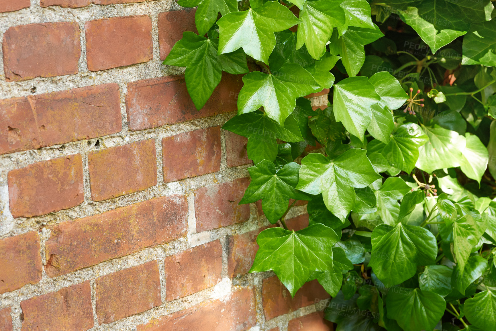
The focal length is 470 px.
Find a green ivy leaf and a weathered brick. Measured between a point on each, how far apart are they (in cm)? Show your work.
Green ivy leaf: pixel (294, 253), depth ~ 67.3 cm
Weathered brick: pixel (114, 233), depth ~ 62.6 cm
Offset across the image ~ 24.9 cm
Depth offset = 67.3 - 62.6 = 4.7 cm
Distance = sqrt(offset across the image**2 + depth offset**2) = sqrt(24.9**2 + 4.7**2) = 25.3 cm
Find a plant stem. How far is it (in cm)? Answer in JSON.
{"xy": [284, 214], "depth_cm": 70.7}
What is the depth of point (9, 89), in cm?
54.9
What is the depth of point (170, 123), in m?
0.646
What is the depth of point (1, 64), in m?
0.539
